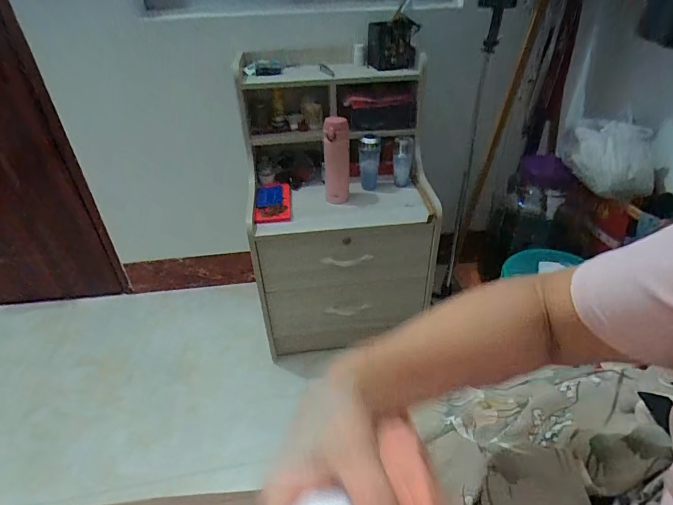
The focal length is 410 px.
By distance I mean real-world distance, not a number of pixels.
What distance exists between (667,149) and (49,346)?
6.385 feet

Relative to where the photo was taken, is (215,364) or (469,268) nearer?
(215,364)

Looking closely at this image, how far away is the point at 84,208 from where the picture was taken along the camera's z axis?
55.14 inches

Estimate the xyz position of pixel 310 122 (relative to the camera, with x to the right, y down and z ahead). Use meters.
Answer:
(-0.073, -0.360, 1.138)

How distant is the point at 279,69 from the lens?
3.425 ft

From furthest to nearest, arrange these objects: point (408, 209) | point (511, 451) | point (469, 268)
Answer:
point (469, 268), point (408, 209), point (511, 451)

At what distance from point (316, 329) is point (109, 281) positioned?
0.898 m

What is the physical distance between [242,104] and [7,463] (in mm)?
1160

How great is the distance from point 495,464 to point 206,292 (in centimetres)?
135.1

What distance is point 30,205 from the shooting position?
1.372 meters

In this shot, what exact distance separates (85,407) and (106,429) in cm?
11.6

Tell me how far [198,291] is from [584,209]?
134.8 centimetres

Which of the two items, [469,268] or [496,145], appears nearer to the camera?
[496,145]

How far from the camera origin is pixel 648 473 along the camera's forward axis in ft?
1.289

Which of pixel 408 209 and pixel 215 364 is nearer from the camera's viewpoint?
pixel 408 209

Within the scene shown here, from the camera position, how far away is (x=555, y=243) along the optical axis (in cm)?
120.5

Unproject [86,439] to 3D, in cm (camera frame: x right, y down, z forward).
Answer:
(-69.1, 51.7, 113.5)

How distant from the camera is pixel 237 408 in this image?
1.221m

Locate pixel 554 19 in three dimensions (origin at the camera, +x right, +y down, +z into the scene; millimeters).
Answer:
(594, -635, 1117)

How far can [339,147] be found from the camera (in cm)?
107.0

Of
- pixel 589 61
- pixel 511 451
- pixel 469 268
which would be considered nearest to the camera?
pixel 511 451

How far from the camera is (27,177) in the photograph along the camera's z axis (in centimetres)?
130.7

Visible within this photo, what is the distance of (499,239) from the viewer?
60.09 inches
